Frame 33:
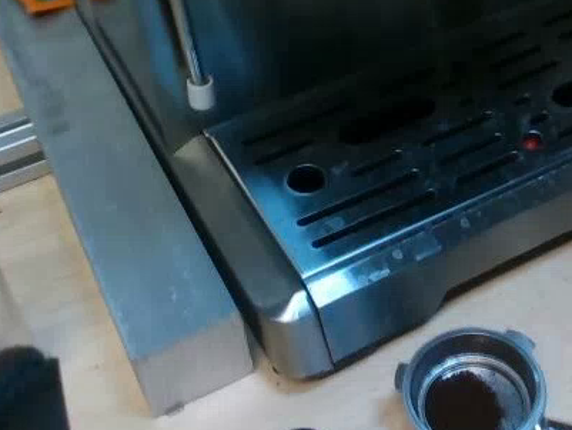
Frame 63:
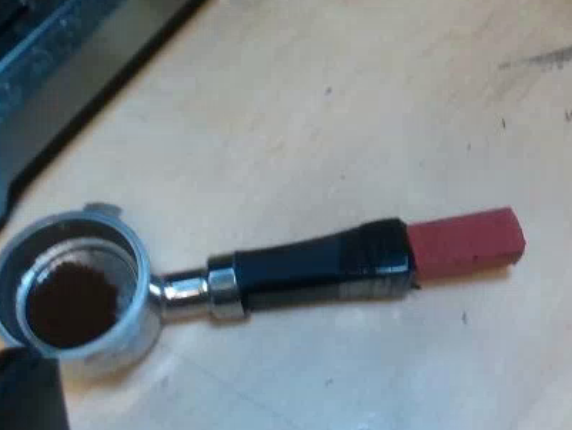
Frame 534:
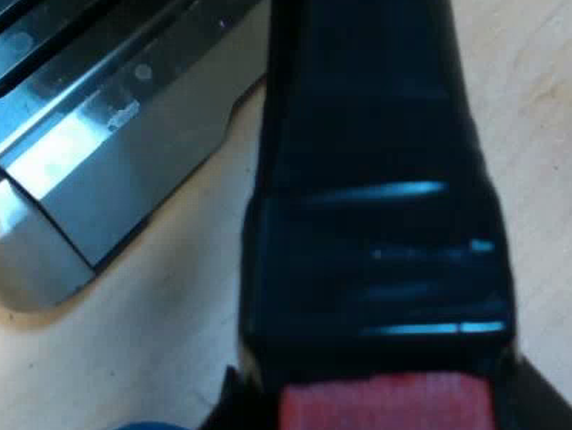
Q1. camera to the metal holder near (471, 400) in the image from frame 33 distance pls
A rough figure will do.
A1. about 379 mm

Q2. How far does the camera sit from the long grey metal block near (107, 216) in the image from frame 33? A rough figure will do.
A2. about 428 mm

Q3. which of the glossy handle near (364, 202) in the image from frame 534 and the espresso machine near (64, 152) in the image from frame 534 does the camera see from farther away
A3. the espresso machine

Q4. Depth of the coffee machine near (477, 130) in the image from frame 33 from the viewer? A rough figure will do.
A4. about 436 mm

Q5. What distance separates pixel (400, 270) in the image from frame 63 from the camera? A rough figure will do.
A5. about 340 mm

